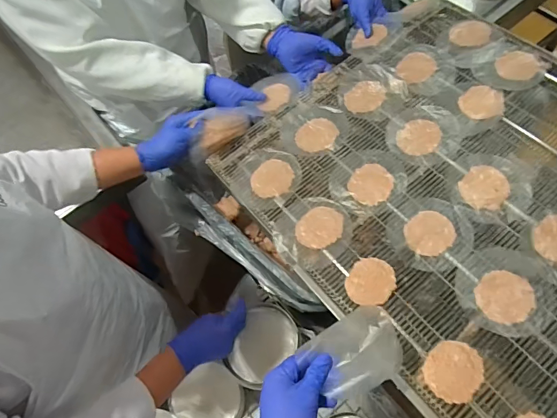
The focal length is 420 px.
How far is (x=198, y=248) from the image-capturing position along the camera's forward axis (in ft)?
4.107

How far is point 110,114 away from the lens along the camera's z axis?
1.020 metres

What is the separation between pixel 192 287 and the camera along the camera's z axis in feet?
4.187

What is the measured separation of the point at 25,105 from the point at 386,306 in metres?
1.212

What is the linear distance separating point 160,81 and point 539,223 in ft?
2.276

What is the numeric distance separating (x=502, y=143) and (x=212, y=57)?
1360 millimetres

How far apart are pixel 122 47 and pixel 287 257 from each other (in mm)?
494

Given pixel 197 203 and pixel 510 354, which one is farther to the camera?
pixel 197 203

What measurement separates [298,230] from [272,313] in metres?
0.212

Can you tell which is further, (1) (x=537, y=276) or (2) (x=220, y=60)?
(2) (x=220, y=60)

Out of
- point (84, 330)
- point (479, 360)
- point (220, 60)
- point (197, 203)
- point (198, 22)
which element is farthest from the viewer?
point (220, 60)

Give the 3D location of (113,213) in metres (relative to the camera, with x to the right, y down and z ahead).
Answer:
(-0.539, 0.015, 1.370)

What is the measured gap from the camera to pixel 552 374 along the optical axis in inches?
20.12

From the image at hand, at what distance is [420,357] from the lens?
0.547 metres

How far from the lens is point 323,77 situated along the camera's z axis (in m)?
0.843

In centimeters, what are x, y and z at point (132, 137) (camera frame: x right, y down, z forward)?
(-35.6, -17.3, 101.8)

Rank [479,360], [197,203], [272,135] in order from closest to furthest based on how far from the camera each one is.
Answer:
[479,360] → [272,135] → [197,203]

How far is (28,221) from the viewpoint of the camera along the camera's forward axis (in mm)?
562

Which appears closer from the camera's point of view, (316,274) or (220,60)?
(316,274)

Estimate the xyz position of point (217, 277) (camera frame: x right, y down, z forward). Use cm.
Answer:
(-18.8, 21.4, 129.6)

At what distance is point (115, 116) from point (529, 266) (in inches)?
36.08

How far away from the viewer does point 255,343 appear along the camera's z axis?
30.60 inches

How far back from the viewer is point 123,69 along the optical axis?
0.779 metres
